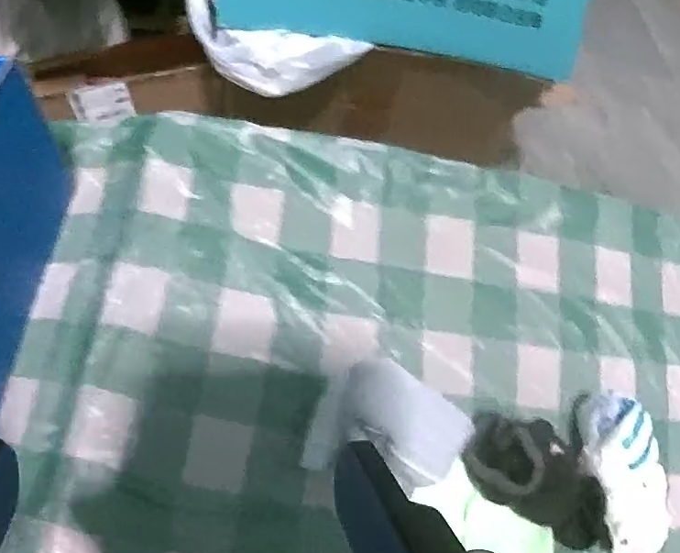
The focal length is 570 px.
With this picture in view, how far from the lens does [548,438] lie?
25.6 centimetres

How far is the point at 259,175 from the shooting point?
327mm

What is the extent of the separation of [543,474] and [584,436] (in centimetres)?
5.9

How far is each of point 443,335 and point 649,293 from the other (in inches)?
6.35

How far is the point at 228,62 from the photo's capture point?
48.1 centimetres

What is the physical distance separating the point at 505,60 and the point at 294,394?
39.0 cm

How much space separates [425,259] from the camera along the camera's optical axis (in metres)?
0.329

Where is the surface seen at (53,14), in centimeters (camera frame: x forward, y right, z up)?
(65.1, -37.1, 37.5)

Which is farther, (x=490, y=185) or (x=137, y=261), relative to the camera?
(x=490, y=185)

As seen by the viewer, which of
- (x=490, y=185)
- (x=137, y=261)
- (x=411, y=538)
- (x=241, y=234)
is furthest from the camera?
(x=490, y=185)

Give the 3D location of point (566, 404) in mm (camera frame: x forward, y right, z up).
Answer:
(311, 138, -71)

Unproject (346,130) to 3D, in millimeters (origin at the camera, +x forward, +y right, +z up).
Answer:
(610, 12, 158)

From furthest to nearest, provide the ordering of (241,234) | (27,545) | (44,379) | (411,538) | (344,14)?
(344,14) > (241,234) > (44,379) > (27,545) > (411,538)

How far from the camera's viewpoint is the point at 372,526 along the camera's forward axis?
9.5cm

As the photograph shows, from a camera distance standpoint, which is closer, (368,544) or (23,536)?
(368,544)

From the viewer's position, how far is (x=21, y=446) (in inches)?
9.19

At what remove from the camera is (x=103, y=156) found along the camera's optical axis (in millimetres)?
318

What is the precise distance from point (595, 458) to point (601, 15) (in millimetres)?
1278

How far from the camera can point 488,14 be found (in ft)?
1.535

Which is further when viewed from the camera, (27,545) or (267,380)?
(267,380)

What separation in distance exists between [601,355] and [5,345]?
34.2cm

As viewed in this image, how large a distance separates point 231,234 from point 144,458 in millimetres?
131

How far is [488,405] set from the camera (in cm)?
30.3
